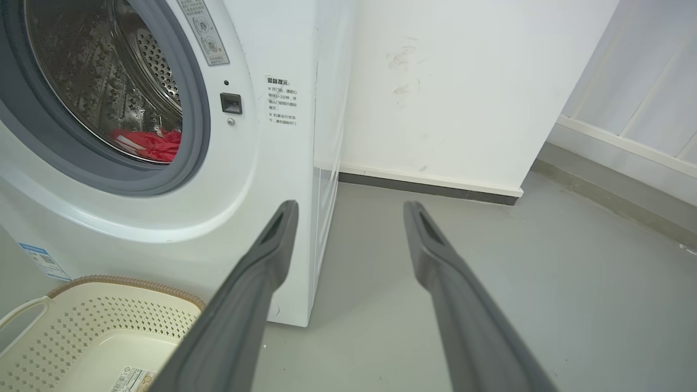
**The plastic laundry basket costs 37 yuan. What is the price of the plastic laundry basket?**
The plastic laundry basket costs 37 yuan.

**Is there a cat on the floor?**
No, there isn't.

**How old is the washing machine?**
Can't tell from the photo.

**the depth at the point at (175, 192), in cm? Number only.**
40.2

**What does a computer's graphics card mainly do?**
It produces the images shown on the computer's screen.

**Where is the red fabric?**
The red fabric is inside the drum of the washing machine.

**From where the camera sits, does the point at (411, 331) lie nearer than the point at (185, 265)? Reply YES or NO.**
NO

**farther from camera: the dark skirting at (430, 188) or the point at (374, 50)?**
dark skirting at (430, 188)

